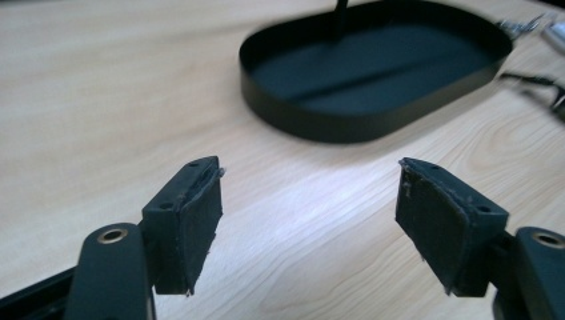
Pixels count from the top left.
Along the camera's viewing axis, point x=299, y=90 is 252 millimetres out.
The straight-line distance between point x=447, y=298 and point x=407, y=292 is 20 millimetres.
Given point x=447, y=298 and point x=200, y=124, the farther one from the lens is point x=200, y=124.
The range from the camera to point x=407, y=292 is 146 millimetres.
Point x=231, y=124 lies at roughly 218 millimetres from the camera.
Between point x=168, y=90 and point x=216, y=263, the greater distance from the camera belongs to point x=168, y=90.
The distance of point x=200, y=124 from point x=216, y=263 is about 108 millimetres.
